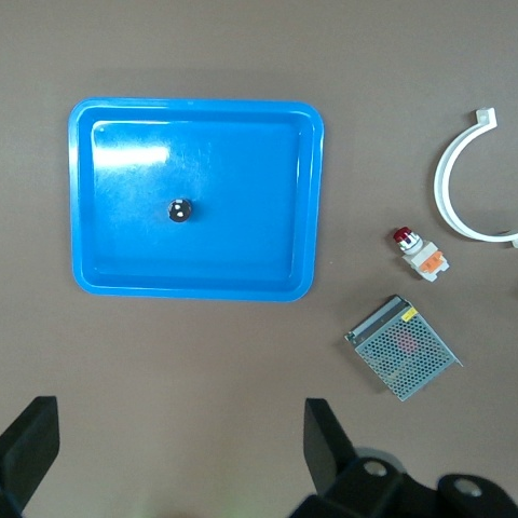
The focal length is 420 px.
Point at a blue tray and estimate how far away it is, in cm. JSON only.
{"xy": [239, 159], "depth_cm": 57.6}
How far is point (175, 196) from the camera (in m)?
0.588
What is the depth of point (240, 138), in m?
0.571
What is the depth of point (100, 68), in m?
0.560
